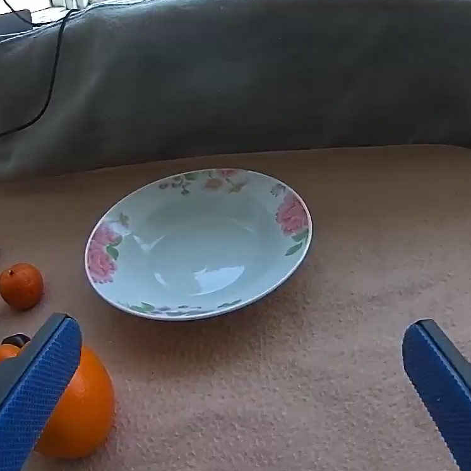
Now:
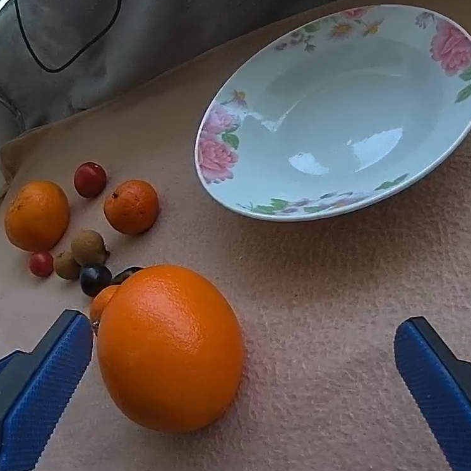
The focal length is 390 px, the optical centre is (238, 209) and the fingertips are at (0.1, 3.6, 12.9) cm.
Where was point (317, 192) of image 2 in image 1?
[175, 303]
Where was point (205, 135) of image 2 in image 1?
[94, 244]
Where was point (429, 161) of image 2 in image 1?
[259, 293]
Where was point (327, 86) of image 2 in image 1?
[192, 225]
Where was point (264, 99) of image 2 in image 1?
[142, 225]
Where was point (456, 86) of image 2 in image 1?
[288, 243]
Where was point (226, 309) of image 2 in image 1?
[105, 373]
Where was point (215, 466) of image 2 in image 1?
out of view
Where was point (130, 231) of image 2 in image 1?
[16, 305]
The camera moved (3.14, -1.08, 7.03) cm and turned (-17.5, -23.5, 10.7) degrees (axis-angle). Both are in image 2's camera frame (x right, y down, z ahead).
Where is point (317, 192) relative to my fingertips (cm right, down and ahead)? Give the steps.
Same point in image 1: (175, 303)
Lens distortion: too large to triangulate
Depth by eye ≈ 18.9 cm
Right of the camera = (x − centre x) × depth / focal length = (317 − 238) × 18.9 / 390 = 3.8 cm
Down from the camera = (y − centre y) × depth / focal length = (192 − 209) × 18.9 / 390 = -0.8 cm
Offset = (right, down, depth) − fingertips = (3.8, -0.8, 18.9) − (0.1, 3.6, 12.9) = (3.7, -4.4, 6.0) cm
If I closed now, would that point be between the fingertips? no
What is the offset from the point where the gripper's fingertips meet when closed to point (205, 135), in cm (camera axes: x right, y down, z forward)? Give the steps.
Same point in image 1: (94, 244)
Lens distortion: too large to triangulate
Depth by eye ≈ 24.7 cm
Right of the camera ≈ -2.2 cm
Down from the camera ≈ -4.8 cm
Offset = (right, down, depth) − fingertips = (-2.2, -4.8, 24.7) − (0.1, 3.6, 12.9) = (-2.3, -8.4, 11.8) cm
If I closed now, would that point be between the fingertips? no
